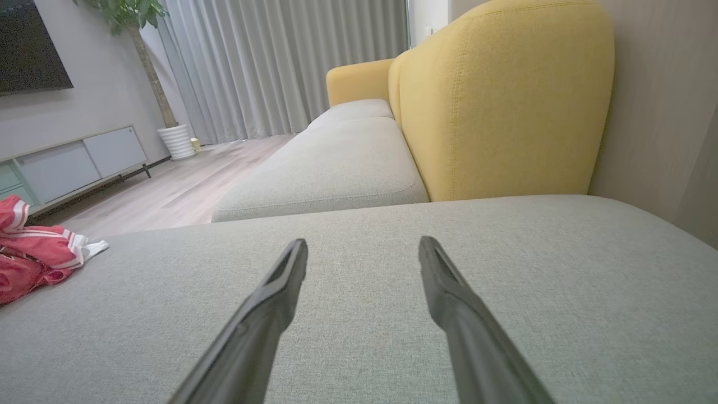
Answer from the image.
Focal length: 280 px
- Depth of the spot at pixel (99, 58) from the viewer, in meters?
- Depth: 2.566 meters.
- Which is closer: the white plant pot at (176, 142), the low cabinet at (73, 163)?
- Going with the low cabinet.
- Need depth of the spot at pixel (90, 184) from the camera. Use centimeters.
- About 207.6 centimeters.
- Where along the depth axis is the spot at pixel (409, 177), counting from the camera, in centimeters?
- 70.8 centimeters, roughly.
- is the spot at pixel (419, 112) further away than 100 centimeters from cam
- Nope
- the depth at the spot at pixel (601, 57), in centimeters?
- 44.7 centimeters or so.
